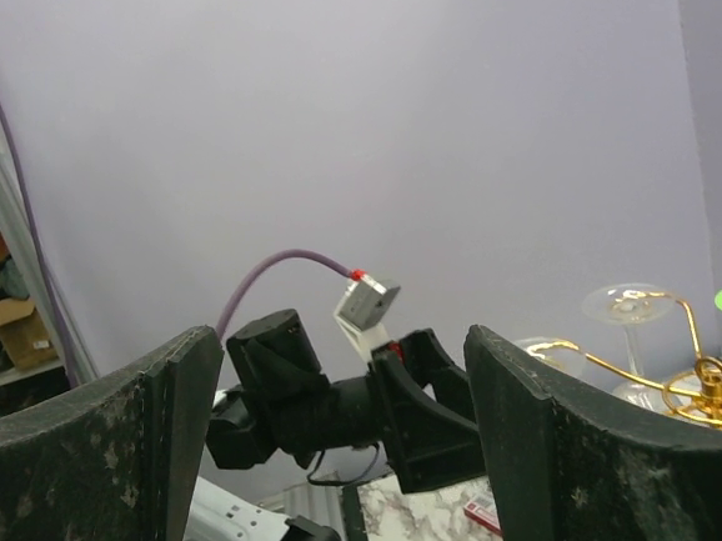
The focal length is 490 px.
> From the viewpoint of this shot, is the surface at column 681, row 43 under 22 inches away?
No
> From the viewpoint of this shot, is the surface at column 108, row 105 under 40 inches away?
Yes
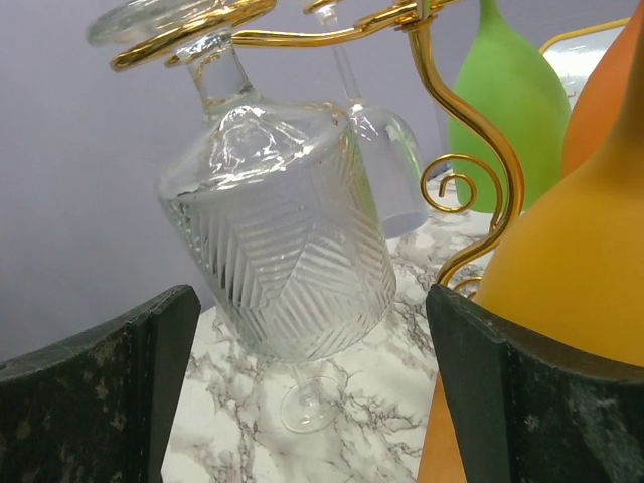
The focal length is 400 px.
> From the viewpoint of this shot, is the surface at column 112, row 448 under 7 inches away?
Yes
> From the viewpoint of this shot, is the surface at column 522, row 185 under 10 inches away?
Yes
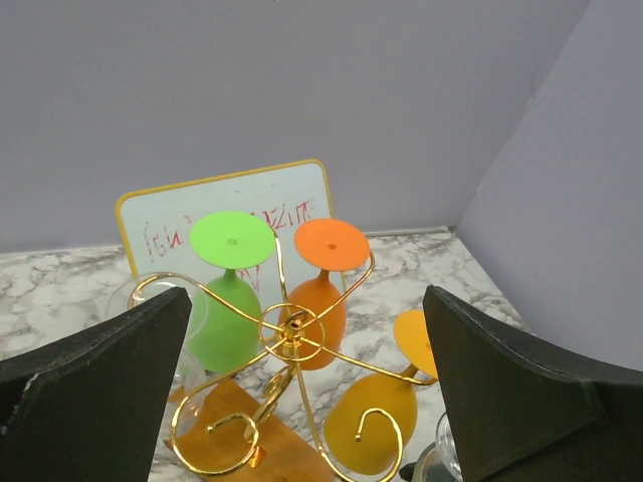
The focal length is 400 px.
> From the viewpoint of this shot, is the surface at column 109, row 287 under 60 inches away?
Yes
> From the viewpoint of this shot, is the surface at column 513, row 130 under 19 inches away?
No
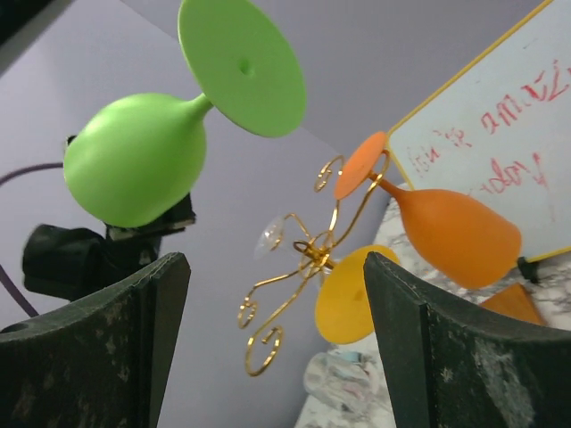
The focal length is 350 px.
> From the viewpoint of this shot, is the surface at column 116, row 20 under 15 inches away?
No
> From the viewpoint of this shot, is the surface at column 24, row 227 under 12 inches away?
No
